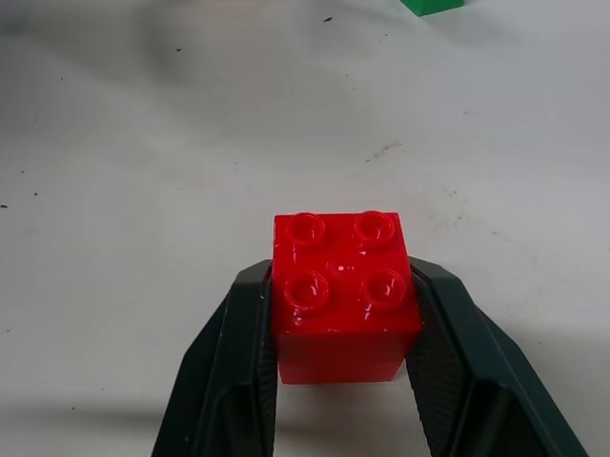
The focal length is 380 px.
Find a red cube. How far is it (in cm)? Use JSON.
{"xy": [346, 324], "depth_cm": 7.3}
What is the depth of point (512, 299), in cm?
11.2
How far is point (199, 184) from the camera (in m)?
0.137
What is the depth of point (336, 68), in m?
0.173
